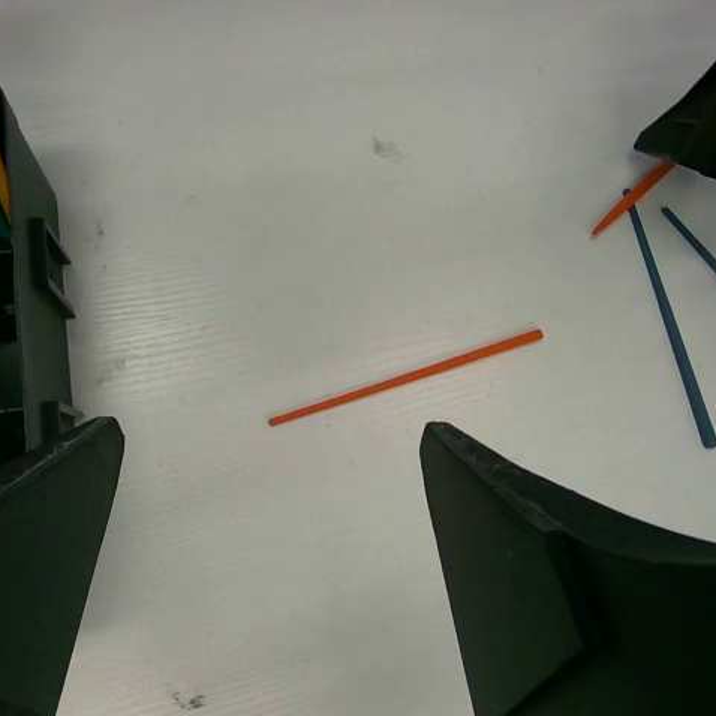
Does hugging the left side of the frame give more or less clearance from the thin orange stick near (535, 334) than hugging the right side? -> more
From the camera's point of view, which way should the gripper move to get away from the slim orange utensil near (599, 228), left or right? -> left
